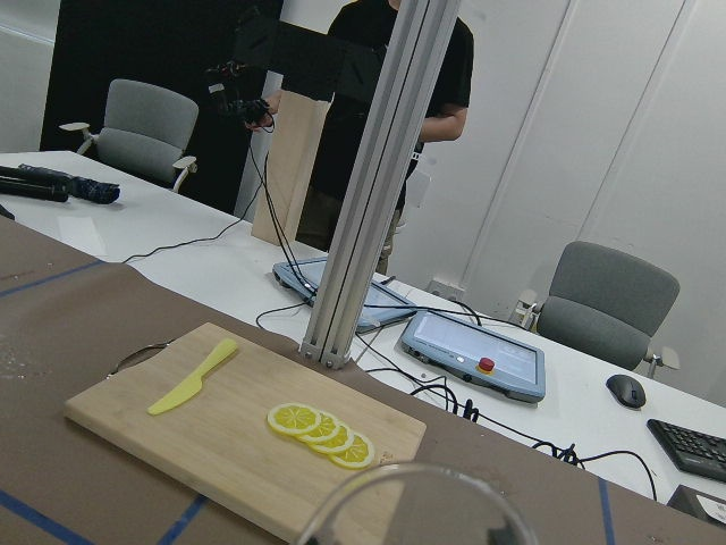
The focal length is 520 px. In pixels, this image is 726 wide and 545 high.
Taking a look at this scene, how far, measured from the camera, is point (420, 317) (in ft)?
3.867

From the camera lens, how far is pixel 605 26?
7.160ft

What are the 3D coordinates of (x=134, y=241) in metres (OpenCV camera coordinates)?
(-0.522, -0.067, 1.191)

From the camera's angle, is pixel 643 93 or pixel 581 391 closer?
pixel 581 391

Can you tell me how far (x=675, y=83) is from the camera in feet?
7.109

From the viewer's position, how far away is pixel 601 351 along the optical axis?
2.003m

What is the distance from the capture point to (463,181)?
8.299 feet

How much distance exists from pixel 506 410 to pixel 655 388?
52.8cm

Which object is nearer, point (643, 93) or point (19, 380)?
point (19, 380)

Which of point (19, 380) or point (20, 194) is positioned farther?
point (20, 194)

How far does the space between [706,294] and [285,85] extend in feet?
6.911

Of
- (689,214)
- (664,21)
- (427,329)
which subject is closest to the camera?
(427,329)

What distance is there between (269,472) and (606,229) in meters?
2.277

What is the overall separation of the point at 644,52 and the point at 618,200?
617 millimetres

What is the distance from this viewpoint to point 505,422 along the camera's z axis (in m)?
0.930

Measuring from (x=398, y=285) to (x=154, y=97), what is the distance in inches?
73.14

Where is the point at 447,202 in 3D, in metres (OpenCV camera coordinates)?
(0.409, -0.334, 2.579)

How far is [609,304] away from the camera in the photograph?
207.8 cm

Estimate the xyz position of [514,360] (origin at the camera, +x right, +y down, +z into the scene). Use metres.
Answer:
(0.319, 0.191, 1.114)

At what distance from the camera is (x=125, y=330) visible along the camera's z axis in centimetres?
68.3

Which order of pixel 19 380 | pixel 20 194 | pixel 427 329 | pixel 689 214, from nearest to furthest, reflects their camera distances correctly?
pixel 19 380 → pixel 427 329 → pixel 20 194 → pixel 689 214

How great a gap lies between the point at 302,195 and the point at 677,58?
5.722 ft

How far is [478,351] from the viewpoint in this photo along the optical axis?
110.6 cm
